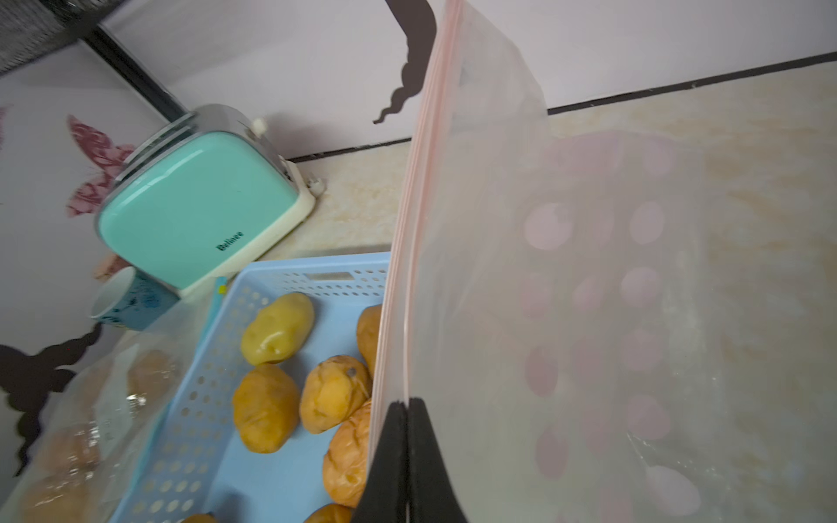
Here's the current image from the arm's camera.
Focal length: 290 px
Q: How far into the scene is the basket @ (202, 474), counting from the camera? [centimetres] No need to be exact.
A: 31 centimetres
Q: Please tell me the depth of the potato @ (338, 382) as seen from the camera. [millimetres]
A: 257 millimetres
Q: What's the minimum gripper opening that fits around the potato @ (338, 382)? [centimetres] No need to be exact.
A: 5 centimetres
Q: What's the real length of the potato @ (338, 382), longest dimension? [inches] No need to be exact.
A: 3 inches
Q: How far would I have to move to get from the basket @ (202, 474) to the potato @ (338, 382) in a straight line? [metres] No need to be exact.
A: 0.21 metres
